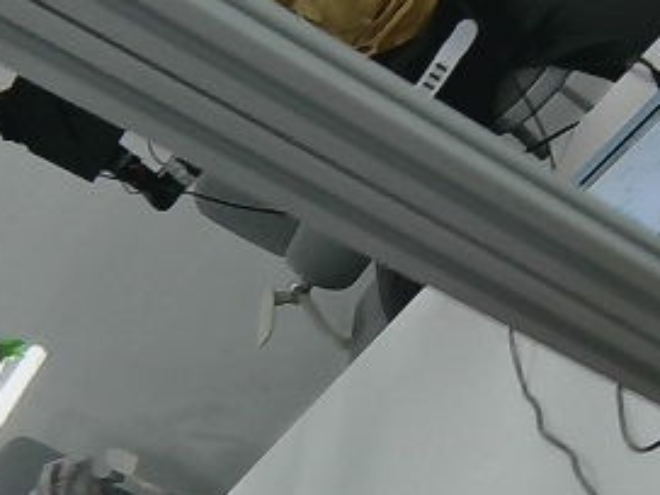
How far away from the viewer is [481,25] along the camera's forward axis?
1.491 m

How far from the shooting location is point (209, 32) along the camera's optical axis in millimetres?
392

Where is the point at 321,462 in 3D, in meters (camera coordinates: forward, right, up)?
(1.481, -0.011, -0.283)

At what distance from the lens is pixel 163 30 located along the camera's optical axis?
15.55 inches

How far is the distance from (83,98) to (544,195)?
174 mm

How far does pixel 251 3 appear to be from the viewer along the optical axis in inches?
15.77

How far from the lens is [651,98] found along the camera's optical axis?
1.065 meters

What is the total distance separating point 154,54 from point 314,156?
0.219 ft

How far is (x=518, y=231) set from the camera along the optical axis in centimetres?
43.6

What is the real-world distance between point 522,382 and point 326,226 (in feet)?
2.330

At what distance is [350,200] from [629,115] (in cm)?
77.9

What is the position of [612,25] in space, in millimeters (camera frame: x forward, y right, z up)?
(1324, 338, 267)

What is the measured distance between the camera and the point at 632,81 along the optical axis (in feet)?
3.849

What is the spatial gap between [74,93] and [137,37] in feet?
0.108

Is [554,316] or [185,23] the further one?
[554,316]

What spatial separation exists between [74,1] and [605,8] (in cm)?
104.6

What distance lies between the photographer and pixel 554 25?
1394 millimetres

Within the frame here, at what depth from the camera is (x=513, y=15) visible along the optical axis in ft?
4.738

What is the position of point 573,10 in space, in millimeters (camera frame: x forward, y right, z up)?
(1362, 298, 291)
